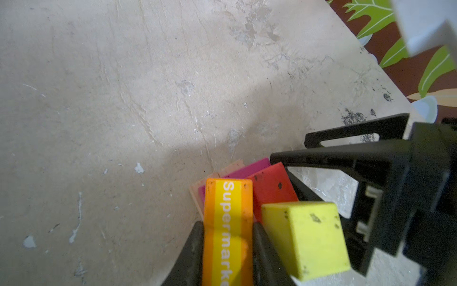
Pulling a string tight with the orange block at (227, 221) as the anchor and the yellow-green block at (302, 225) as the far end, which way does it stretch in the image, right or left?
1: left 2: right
2

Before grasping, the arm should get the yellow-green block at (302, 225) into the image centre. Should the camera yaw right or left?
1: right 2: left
1

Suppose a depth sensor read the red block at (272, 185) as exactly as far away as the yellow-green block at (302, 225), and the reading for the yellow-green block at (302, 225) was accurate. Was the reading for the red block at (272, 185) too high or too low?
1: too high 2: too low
2

